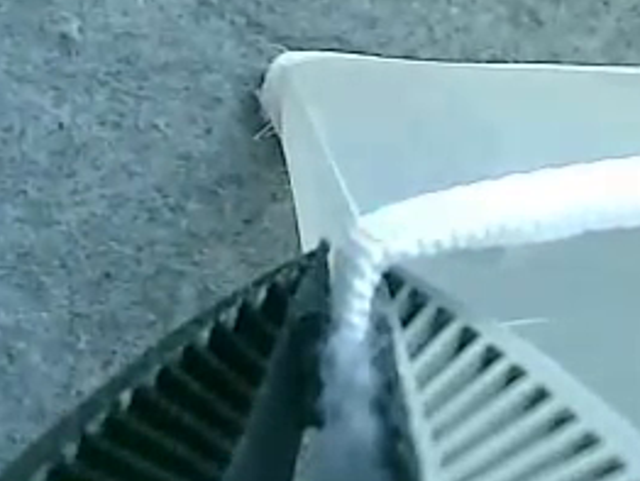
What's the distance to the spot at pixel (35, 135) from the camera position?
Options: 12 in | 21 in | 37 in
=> 12 in
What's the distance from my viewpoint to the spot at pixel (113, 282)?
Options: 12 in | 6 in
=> 12 in
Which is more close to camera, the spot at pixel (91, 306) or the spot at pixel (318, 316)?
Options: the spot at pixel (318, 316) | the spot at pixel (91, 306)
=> the spot at pixel (318, 316)
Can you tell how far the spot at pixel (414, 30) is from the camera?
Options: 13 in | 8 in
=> 13 in
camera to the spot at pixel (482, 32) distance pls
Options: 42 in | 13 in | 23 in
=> 13 in
